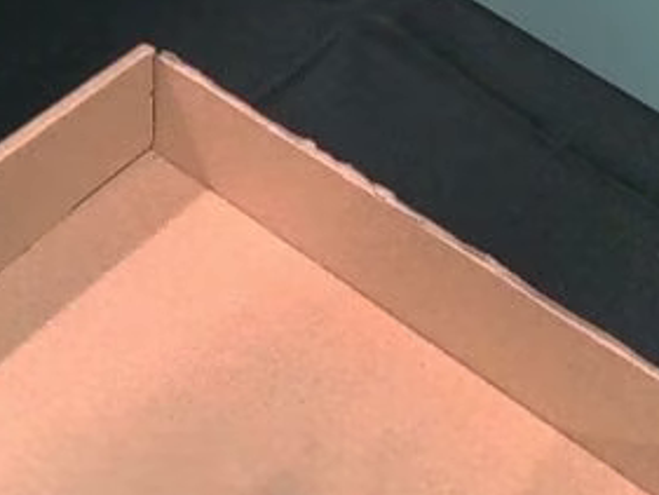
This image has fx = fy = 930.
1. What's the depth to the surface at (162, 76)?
roughly 10.3 inches
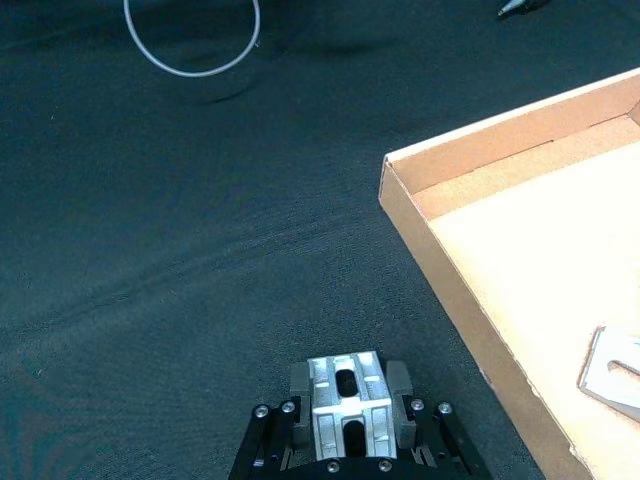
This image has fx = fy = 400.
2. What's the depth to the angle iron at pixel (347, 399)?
roughly 6.3 inches
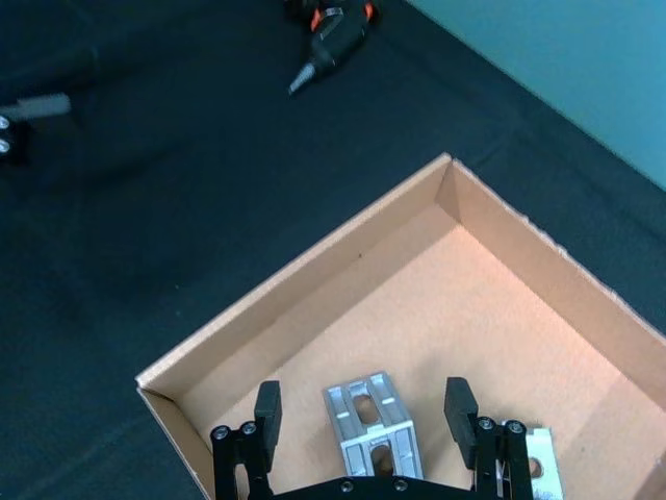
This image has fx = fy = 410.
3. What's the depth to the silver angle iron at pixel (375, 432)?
roughly 7.2 inches
